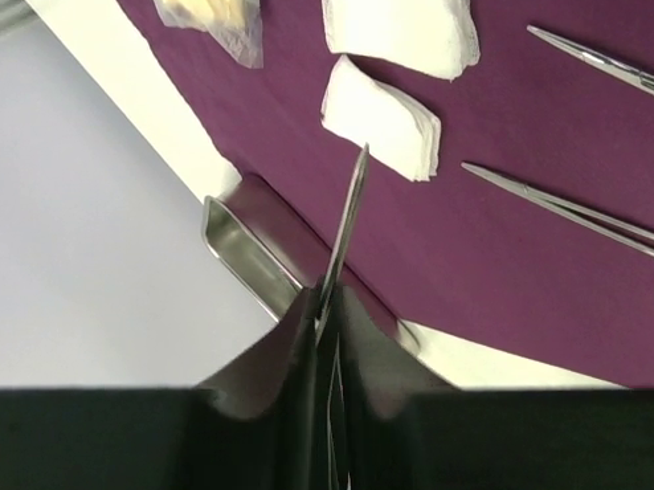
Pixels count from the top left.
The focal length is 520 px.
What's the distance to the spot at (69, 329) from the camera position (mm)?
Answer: 609 mm
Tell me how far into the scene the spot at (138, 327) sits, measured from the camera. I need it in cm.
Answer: 63.6 cm
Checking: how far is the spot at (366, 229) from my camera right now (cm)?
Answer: 38.1 cm
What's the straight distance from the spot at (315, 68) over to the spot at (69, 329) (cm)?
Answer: 47.8 cm
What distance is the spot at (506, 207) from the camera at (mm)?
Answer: 260 mm
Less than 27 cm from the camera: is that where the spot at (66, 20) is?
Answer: no
